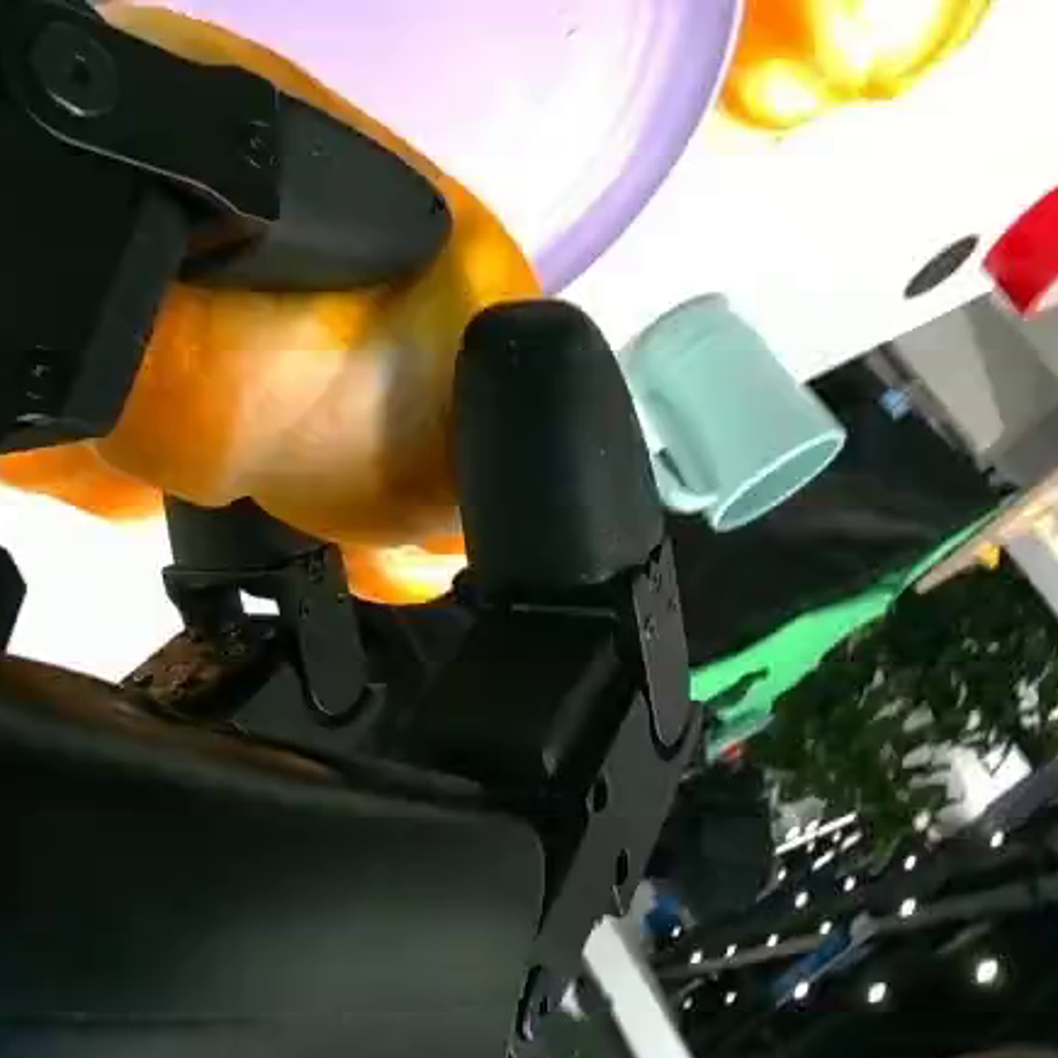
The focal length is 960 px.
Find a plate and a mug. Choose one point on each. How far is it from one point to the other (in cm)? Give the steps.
Plate: pixel (514, 98), depth ≈ 28.5 cm
Mug: pixel (733, 414), depth ≈ 44.8 cm
Difference in the image plane ≈ 11.5 cm
Depth difference = 44.8 - 28.5 = 16.3 cm
Total distance = √(difference in the image plane² + depth difference²) = √(11.5² + 16.3²) = 19.9 cm
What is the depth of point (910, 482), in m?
1.090
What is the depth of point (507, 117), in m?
0.291
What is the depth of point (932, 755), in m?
4.273
